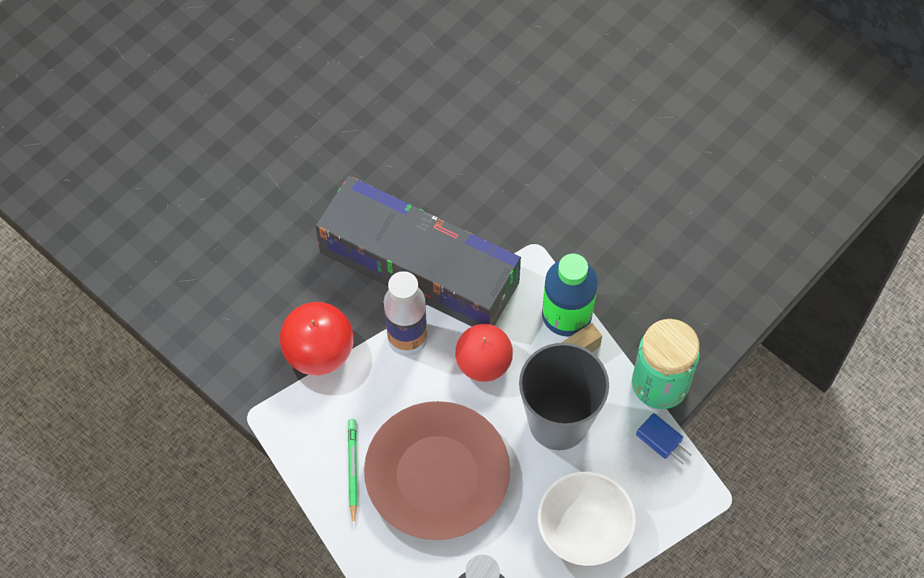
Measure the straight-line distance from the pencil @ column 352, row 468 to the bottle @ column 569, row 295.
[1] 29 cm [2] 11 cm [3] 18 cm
1
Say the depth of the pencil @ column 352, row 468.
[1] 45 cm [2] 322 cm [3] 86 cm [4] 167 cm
4
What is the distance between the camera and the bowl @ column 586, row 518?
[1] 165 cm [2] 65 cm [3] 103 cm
1
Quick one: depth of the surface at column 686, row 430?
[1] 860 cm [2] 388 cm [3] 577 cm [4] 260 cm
4
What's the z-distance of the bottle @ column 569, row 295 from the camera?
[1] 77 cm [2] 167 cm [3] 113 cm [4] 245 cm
2
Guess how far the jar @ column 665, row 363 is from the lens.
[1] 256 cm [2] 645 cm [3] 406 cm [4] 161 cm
4
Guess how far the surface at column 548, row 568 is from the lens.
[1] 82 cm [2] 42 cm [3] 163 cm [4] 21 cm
3
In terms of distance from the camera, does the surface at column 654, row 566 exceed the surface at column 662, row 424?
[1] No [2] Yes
2
